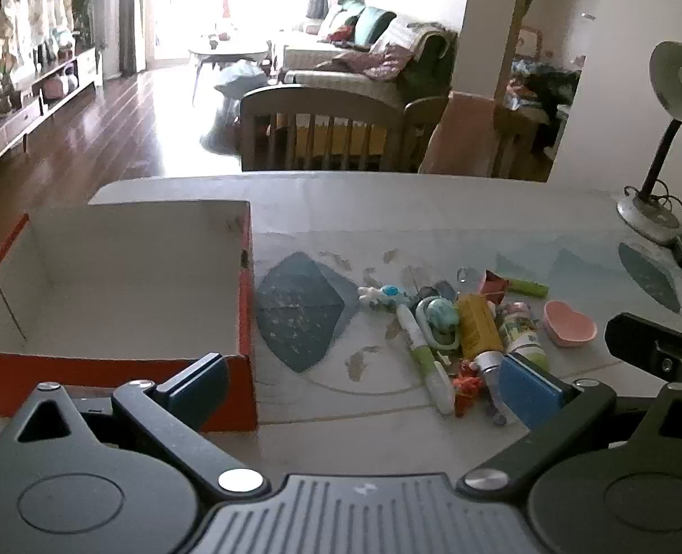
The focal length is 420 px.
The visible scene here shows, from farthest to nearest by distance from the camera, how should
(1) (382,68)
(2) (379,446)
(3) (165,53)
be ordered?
(3) (165,53) > (1) (382,68) > (2) (379,446)

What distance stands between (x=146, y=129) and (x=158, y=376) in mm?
2984

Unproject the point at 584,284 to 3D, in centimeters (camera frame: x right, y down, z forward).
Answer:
(36.4, 1.4, 55.8)

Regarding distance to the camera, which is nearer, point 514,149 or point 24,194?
point 514,149

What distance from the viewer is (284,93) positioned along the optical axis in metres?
1.034

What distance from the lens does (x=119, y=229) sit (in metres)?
0.409

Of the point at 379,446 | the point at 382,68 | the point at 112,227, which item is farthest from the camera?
the point at 382,68

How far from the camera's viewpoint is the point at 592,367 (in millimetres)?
435

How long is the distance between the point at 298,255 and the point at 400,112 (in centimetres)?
67.2

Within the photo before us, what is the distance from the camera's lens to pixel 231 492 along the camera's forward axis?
6.1cm

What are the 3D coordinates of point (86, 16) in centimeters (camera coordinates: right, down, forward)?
(-262.5, -256.7, 306.9)

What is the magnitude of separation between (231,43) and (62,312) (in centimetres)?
336.5

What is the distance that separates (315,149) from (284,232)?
1.489 m

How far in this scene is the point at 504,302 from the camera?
0.514m

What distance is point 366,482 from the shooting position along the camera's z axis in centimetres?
6.2

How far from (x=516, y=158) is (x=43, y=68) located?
3674mm

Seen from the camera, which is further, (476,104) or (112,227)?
(476,104)

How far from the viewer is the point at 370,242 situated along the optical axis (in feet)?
1.922

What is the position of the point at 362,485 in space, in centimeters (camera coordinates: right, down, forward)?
(0.3, 3.3, 6.2)

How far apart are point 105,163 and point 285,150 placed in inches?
48.92

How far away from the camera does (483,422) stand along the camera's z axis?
1.236ft

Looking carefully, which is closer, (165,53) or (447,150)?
(447,150)

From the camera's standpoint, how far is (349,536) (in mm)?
52
